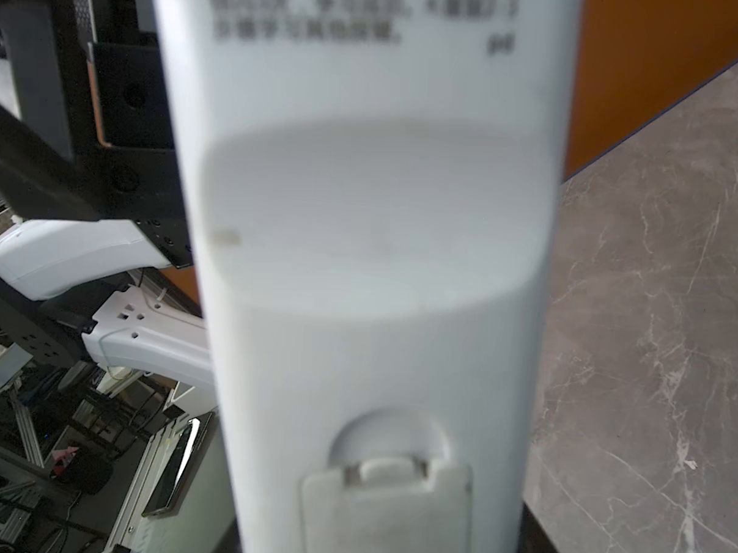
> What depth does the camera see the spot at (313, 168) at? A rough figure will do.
approximately 5 centimetres
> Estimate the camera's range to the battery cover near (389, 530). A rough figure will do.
approximately 6 centimetres
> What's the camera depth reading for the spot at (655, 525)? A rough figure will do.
approximately 28 centimetres
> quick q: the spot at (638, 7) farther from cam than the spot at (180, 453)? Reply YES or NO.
NO
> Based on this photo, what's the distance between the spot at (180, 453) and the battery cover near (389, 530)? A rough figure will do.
approximately 81 centimetres
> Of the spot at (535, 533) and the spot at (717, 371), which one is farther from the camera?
the spot at (717, 371)
